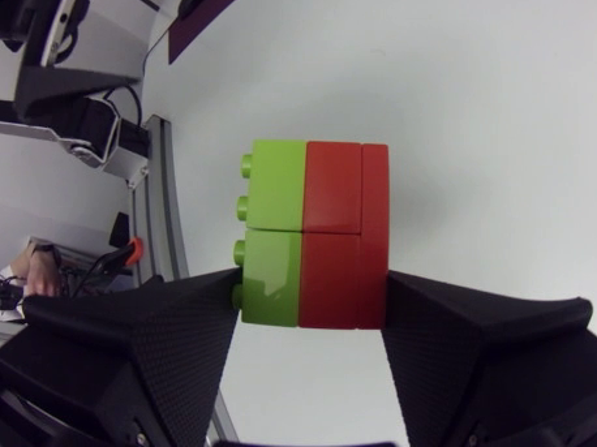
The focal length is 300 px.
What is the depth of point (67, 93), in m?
0.108
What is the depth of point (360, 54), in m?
0.283
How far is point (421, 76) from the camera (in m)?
0.240
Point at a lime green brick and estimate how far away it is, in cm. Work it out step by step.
Location: (266, 256)
Edge pixels: (243, 277), (299, 279)
Span in the image = √((299 - 243)² + (279 - 277)²) = 56 px
True span ≈ 2.2 cm
Depth = focal length · true span / span in the image = 300 · 2.2 / 56 = 11.8 cm
